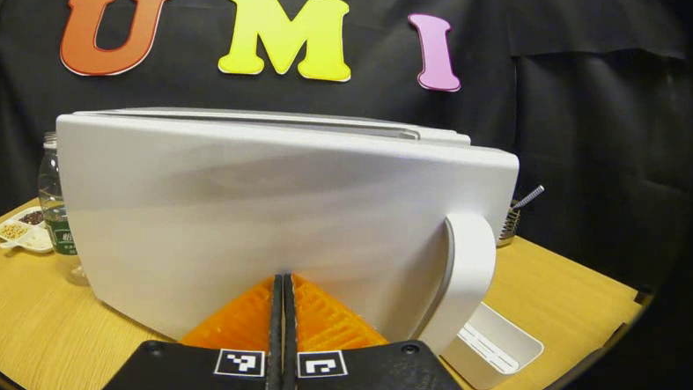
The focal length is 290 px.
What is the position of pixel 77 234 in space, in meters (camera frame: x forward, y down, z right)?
(0.155, 0.052, -0.220)

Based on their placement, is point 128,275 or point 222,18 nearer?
point 128,275

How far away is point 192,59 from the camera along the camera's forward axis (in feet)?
1.611

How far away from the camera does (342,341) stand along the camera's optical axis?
0.095 meters

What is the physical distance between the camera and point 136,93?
1.479 ft

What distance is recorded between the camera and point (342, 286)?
0.503 feet

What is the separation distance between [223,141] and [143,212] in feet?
0.261

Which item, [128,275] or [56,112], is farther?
[56,112]

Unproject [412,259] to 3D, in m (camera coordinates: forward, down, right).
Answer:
(0.148, 0.040, 0.037)

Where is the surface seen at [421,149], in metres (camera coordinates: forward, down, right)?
(0.130, -0.024, 0.036)

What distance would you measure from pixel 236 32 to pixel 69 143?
22.08 inches

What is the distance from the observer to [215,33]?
495 millimetres

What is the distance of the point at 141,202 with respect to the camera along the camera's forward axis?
13.7 centimetres

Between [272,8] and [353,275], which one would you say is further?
[272,8]

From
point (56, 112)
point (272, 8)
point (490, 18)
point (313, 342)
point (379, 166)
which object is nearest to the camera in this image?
point (313, 342)

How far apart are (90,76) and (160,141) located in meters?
0.588

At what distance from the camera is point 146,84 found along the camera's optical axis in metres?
0.457

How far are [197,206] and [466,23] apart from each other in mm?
1014

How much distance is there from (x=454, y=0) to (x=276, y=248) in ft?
3.416

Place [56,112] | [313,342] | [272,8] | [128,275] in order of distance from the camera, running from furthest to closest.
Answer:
1. [272,8]
2. [56,112]
3. [128,275]
4. [313,342]

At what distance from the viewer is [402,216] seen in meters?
0.139

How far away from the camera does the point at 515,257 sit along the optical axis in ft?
1.579

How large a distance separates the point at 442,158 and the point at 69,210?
0.272 metres
